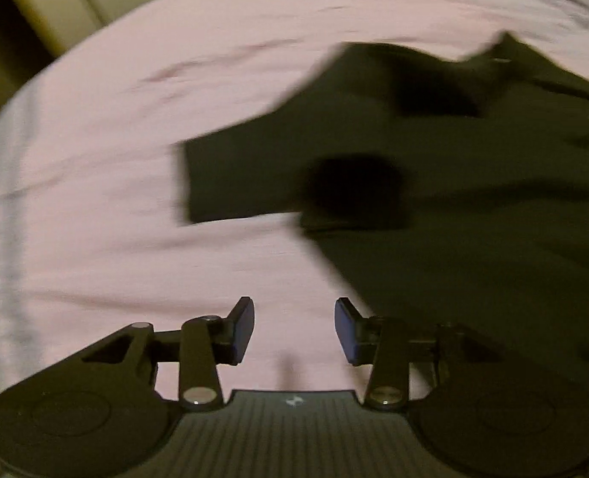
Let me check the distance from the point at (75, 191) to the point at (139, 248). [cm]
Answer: 13.7 centimeters
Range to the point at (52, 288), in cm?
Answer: 23.3 centimeters
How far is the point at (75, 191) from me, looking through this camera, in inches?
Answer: 11.1 inches
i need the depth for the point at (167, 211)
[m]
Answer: 0.240 meters
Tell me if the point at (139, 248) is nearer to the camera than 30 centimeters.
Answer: yep
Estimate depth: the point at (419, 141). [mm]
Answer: 217 millimeters
